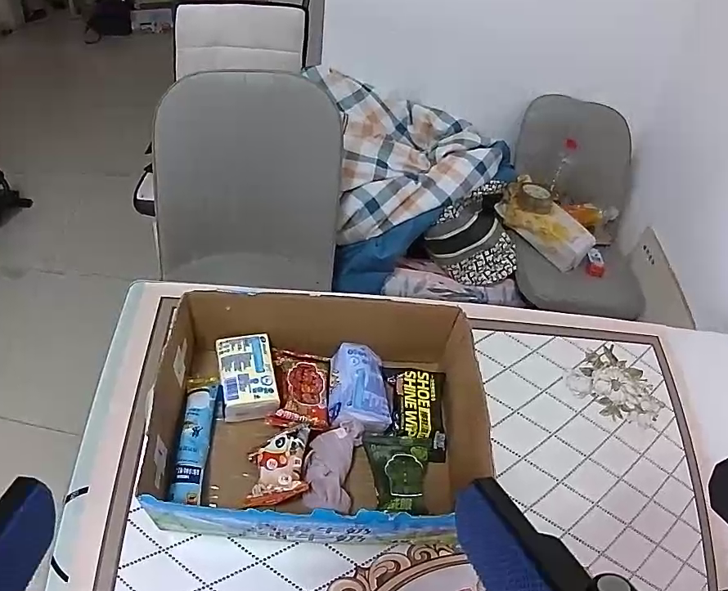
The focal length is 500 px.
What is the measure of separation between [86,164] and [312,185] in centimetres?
146.1

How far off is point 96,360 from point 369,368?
3.494 feet

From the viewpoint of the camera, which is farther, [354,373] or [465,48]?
[465,48]

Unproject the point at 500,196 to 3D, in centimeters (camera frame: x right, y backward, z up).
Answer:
(36.0, -126.1, 25.6)

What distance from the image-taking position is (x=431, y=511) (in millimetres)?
493

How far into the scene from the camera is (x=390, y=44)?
1.132 metres

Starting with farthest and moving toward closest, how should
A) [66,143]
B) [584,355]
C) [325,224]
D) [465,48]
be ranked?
[66,143] > [465,48] > [325,224] > [584,355]

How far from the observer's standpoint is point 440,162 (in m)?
1.141

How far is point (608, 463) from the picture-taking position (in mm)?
577

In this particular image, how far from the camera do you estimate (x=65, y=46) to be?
2801 mm

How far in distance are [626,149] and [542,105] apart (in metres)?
0.286

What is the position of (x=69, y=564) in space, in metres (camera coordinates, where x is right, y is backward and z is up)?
(-0.286, -0.388, -0.273)

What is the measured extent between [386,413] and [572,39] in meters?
1.092

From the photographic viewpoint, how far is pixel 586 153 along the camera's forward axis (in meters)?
1.243

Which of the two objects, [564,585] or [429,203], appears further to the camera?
[429,203]

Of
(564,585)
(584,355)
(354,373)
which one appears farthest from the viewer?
(584,355)

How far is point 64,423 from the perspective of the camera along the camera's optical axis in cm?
113.5

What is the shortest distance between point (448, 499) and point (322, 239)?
24.85 inches

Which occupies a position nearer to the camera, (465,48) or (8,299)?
(465,48)

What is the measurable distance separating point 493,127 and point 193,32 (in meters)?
0.851

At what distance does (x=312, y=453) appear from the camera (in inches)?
19.17

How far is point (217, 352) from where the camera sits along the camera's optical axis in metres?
0.580

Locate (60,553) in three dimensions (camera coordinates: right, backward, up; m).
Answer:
(-0.298, -0.394, -0.265)
